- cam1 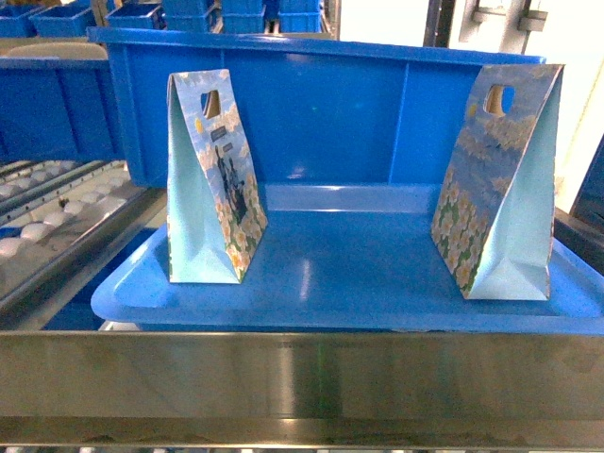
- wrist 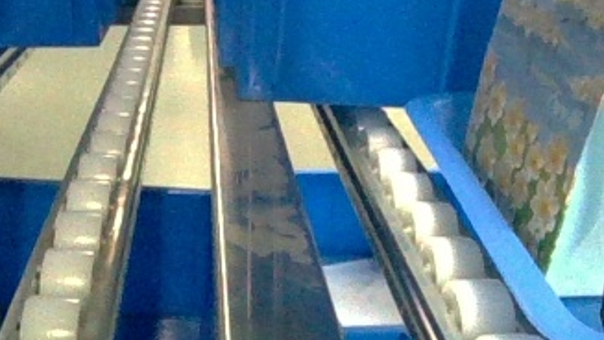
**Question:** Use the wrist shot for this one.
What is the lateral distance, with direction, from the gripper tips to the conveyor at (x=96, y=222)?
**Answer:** About 0.083 meters to the left.

